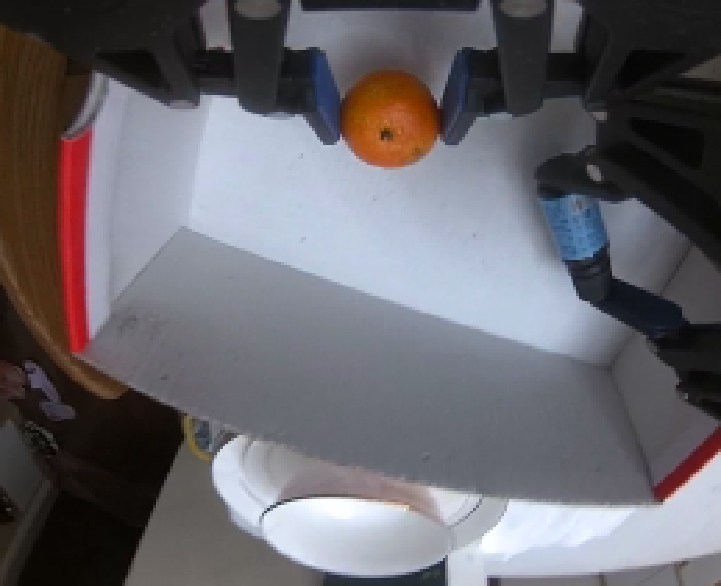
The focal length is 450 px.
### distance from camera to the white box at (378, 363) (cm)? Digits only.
20.6

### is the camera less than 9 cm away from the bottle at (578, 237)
nope

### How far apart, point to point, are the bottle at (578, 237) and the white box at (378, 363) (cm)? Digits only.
10.5

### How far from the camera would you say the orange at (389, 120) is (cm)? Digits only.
13.1

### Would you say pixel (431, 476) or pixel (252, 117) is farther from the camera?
pixel (252, 117)

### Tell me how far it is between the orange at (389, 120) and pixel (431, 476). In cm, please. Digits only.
13.2

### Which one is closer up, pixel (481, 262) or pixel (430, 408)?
pixel (430, 408)

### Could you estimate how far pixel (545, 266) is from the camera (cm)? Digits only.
22.5

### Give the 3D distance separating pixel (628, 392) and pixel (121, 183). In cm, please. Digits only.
27.9

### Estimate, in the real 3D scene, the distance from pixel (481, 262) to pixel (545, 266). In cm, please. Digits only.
3.5

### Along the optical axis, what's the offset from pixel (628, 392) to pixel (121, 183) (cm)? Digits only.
-9.2

